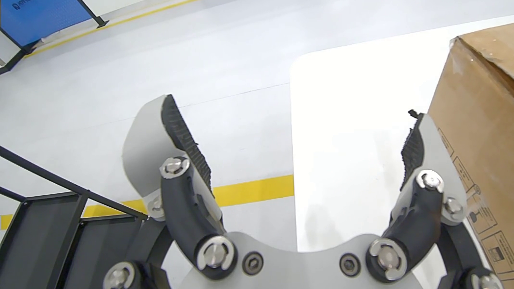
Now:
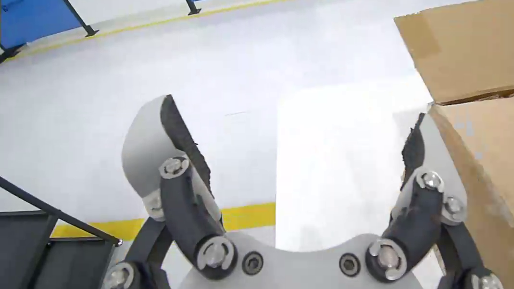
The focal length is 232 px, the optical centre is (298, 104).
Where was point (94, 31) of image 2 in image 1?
[104, 22]
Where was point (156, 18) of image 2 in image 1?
[162, 3]
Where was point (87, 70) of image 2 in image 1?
[102, 61]
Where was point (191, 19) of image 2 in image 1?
[197, 2]
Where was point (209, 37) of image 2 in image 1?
[216, 18]
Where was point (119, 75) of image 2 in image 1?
[133, 62]
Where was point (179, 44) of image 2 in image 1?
[188, 28]
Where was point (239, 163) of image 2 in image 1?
[255, 139]
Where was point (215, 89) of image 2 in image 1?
[226, 69]
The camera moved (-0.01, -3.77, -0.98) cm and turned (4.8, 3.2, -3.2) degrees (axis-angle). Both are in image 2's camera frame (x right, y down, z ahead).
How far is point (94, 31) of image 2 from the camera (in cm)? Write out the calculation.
Match in image 1: (104, 22)
Lens distortion: too large to triangulate
Depth by eye: about 281.8 cm
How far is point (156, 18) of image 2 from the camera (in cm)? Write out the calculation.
Match in image 1: (162, 3)
Lens distortion: too large to triangulate
Depth by eye: about 282.8 cm
